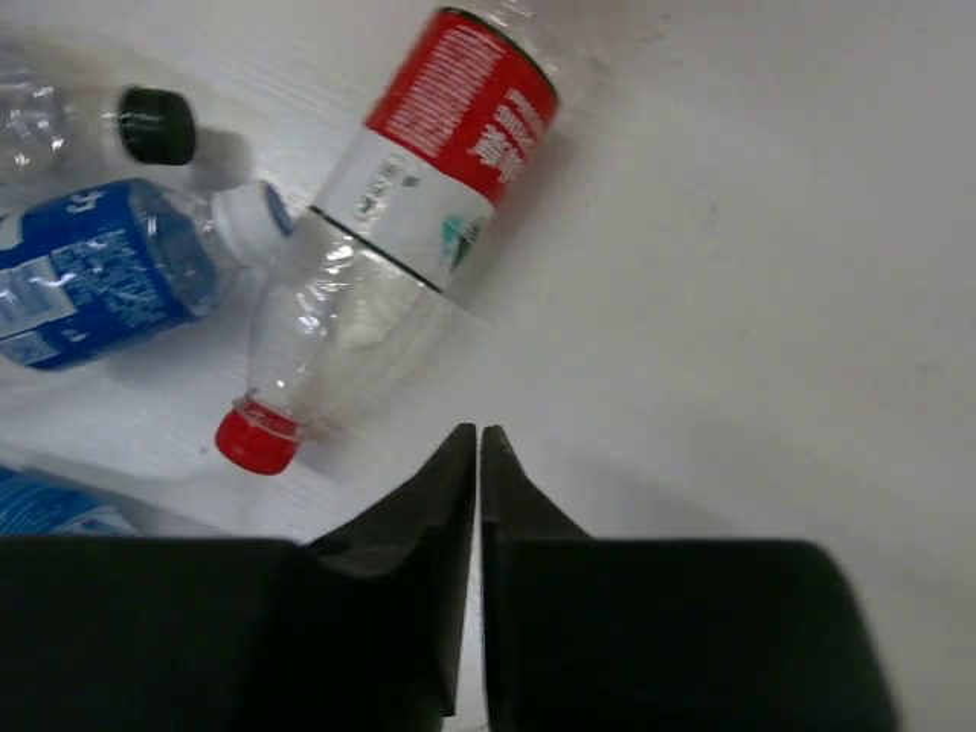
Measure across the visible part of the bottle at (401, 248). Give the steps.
Actual size: about 5.7 cm
Opposite edges: (319, 194), (448, 279)
Size in the image = sqrt((448 - 319)^2 + (279 - 194)^2) = 154 px
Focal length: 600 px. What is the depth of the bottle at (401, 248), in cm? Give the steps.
Depth = focal length * actual size / size in the image = 600 * 5.7 / 154 = 22.2 cm
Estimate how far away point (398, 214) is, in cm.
21.7
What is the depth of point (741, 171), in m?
0.27
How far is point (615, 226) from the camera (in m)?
0.28
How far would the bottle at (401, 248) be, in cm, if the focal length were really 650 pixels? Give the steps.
Depth = focal length * actual size / size in the image = 650 * 5.7 / 154 = 24.1 cm
